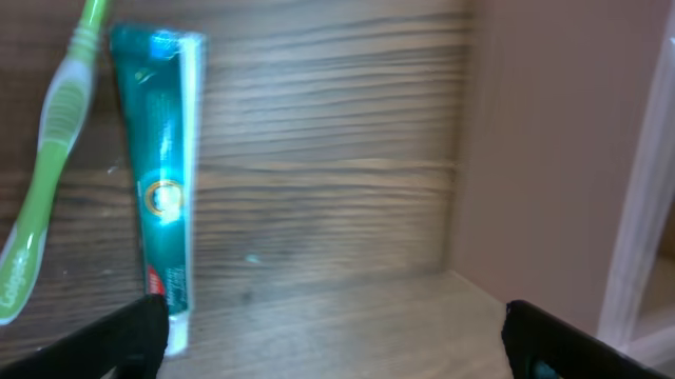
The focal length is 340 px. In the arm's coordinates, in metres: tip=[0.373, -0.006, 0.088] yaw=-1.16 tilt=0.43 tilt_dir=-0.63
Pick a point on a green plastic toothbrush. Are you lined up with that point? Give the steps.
Green plastic toothbrush: at (71, 87)
Spot straight below the gripper: (269, 211)
Offset right in the image ≈ -0.077 m
Offset up in the image ≈ 0.062 m
Image right, in the arm's axes = (cos(yaw), sin(yaw)) = (cos(-1.16), sin(-1.16)) = (0.399, -0.917)
Image up, in the arm's axes = (-sin(yaw), cos(yaw)) = (0.917, 0.399)
Move = offset right × image right + offset up × image up = -0.077 × (0.399, -0.917) + 0.062 × (0.917, 0.399) = (0.026, 0.095) m
Goal = tip + move = (0.373, -0.006) + (0.026, 0.095) = (0.399, 0.089) m
Length of the move = √(0.026² + 0.095²) = 0.098 m
Lined up (within 0.02 m)? 0.098 ≥ 0.02, so no
